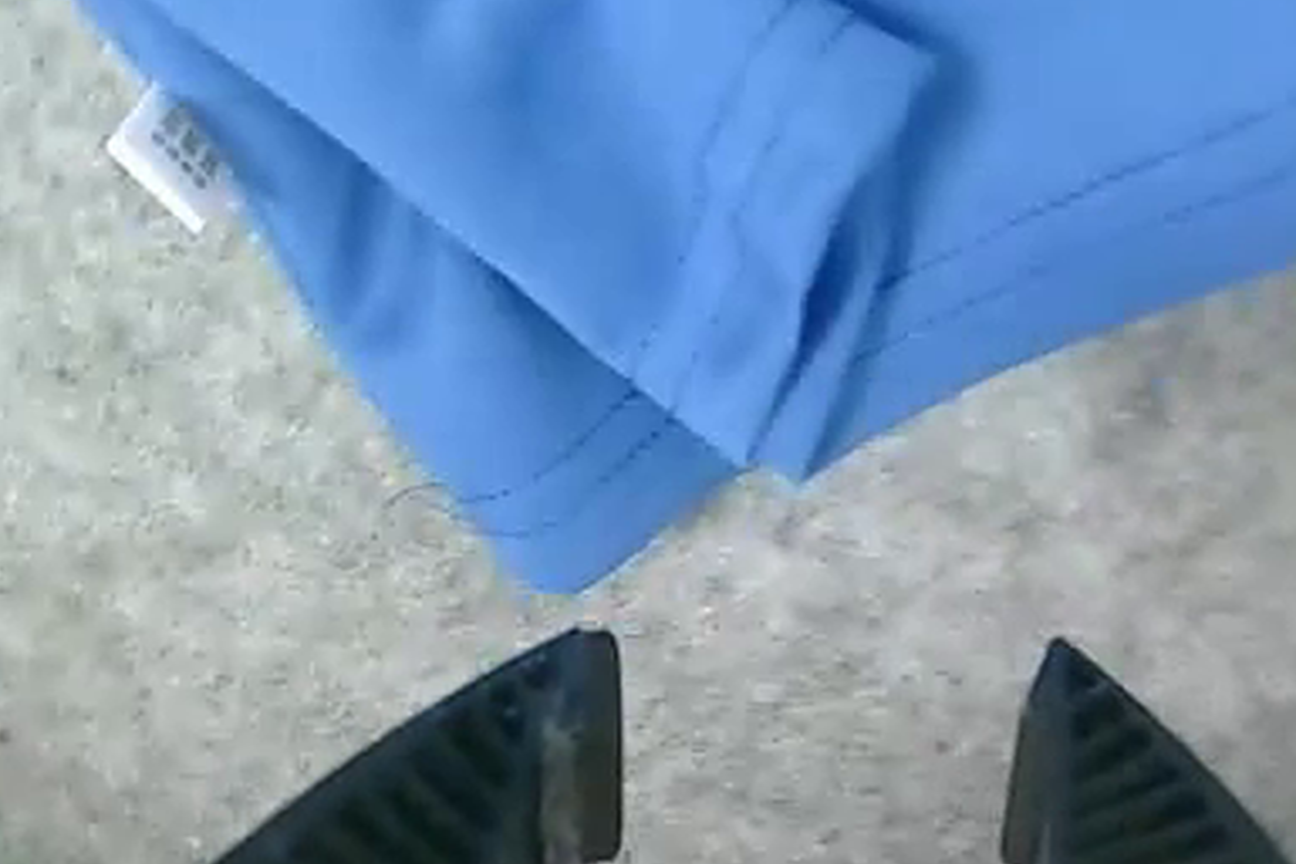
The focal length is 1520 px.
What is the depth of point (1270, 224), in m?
0.196
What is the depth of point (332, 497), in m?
0.218
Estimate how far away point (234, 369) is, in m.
0.209
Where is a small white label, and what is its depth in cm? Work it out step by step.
Pixel: (170, 156)
Endpoints: (130, 115), (228, 213)
Apparent span = √((228 - 130)² + (213 - 115)²) = 139 px
Real span ≈ 1.7 cm
Distance from the camera = focal length · real span / apparent span = 1520 · 1.7 / 139 = 18.6 cm
